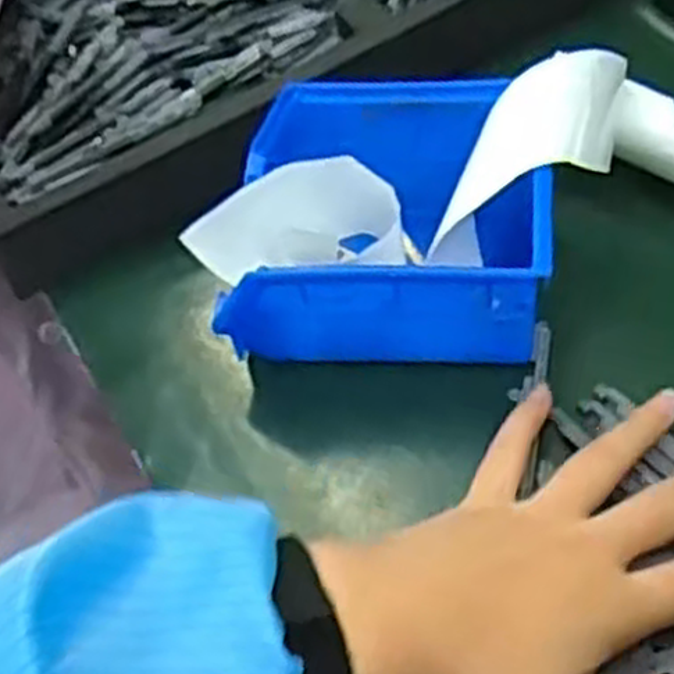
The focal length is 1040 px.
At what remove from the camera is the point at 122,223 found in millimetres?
525

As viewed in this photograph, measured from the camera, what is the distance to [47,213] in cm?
50.0

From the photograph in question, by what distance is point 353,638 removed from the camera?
291 millimetres

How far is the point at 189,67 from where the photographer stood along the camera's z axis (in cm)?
55.6

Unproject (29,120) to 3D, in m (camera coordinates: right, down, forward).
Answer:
(-0.151, -0.105, 0.548)

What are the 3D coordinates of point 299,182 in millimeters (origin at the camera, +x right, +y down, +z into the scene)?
(-15, -66, 467)

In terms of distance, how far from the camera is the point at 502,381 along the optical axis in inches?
18.23

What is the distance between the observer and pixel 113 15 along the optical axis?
583mm

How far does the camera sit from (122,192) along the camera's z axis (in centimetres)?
52.0

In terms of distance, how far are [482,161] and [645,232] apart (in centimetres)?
8.8

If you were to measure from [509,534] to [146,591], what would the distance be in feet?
0.426

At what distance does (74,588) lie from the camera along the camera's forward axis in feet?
0.878

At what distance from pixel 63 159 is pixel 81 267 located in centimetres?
5.4

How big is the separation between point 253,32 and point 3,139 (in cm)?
13.7

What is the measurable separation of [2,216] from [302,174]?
146 millimetres

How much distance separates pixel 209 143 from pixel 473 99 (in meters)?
0.150

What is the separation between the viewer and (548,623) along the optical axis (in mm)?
317

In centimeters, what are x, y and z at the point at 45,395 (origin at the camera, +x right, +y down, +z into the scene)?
(-20.6, 4.4, 76.1)
